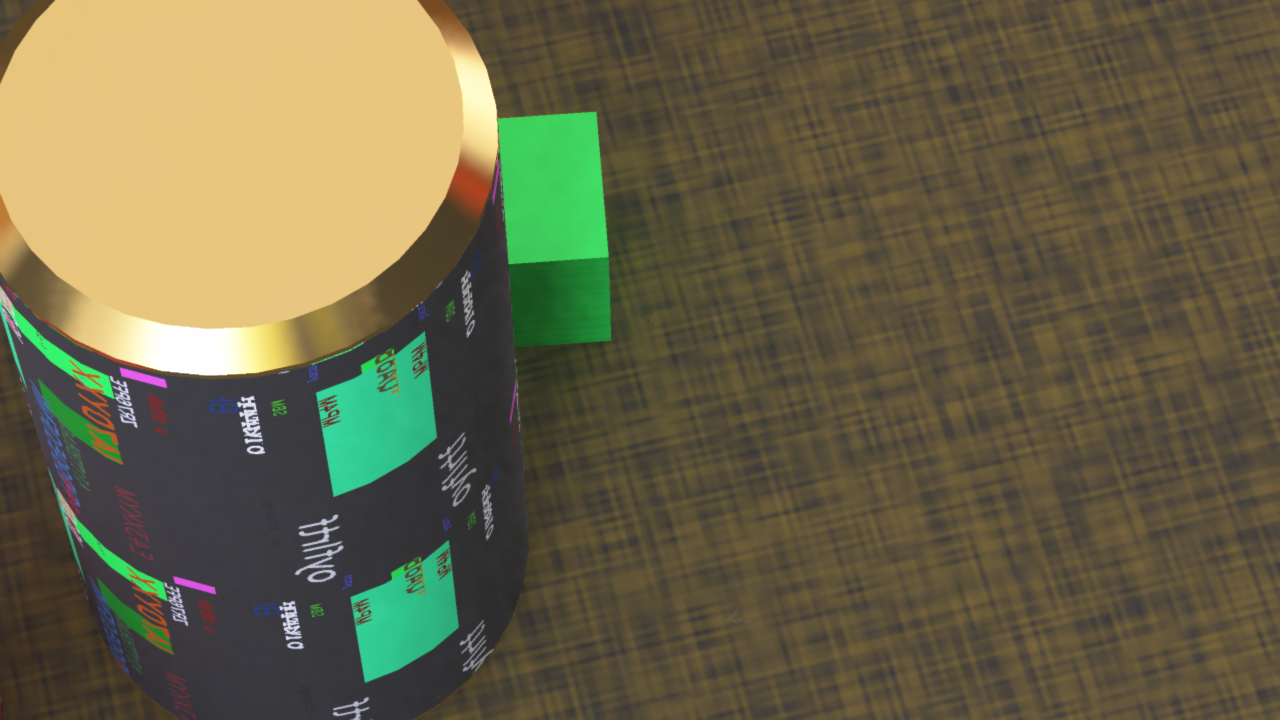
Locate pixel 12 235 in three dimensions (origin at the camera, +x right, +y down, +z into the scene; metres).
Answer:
(-0.076, -0.015, 0.482)

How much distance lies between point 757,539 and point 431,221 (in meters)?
0.13

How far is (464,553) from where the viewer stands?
0.55 metres

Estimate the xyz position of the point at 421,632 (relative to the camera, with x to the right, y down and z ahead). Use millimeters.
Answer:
(-30, 38, 555)

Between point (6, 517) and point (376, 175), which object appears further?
point (6, 517)

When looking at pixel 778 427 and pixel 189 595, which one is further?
pixel 778 427

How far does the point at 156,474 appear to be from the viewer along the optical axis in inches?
19.80

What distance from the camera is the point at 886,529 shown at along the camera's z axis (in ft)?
1.96

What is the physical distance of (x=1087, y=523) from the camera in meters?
0.60

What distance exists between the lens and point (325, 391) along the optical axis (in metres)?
0.48

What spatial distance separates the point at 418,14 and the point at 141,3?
3.5 cm

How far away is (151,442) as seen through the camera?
49.5 centimetres

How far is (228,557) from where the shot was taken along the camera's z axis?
52.0 cm

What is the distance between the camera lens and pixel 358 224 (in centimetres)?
48.1

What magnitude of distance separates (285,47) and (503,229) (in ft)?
0.12

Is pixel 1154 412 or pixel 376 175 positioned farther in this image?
pixel 1154 412

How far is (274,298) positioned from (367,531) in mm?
54
